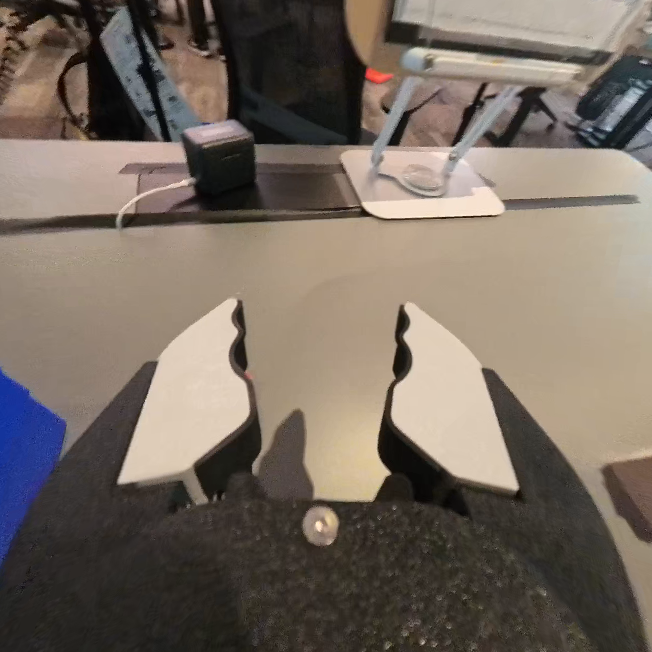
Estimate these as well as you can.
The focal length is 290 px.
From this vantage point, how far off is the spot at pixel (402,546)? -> 4.7 cm
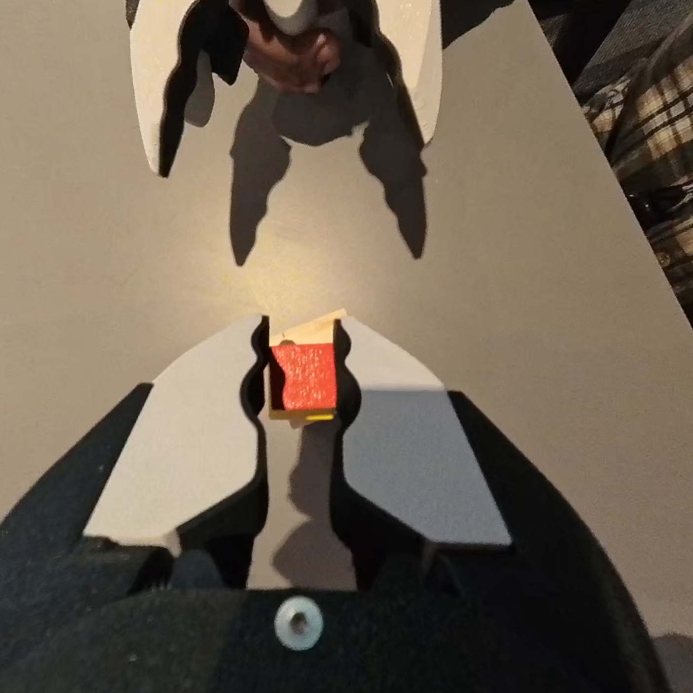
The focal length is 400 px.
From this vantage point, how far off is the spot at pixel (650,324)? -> 27.3 cm
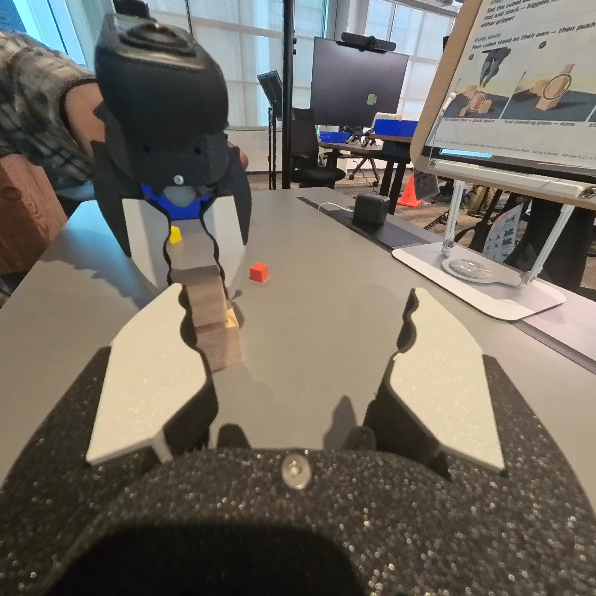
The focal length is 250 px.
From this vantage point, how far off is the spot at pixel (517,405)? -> 6.7 cm
